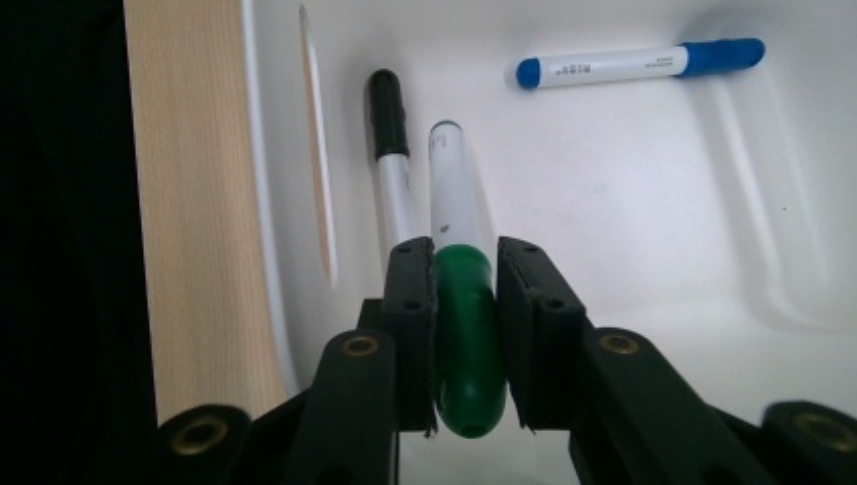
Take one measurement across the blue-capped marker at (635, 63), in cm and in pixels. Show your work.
Actual span ≈ 13.0 cm
Edges: (516, 72), (762, 54)
Span in pixels = √((762 - 516)² + (72 - 54)²) = 247 px
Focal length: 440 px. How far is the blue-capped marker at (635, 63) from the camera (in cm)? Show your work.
Distance = focal length · actual span / span in pixels = 440 · 13.0 / 247 = 23.2 cm
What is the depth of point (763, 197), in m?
0.23
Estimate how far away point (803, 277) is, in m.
0.23
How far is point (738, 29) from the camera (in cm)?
23.2
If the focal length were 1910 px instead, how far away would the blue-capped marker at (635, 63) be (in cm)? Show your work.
Distance = focal length · actual span / span in pixels = 1910 · 13.0 / 247 = 100.5 cm
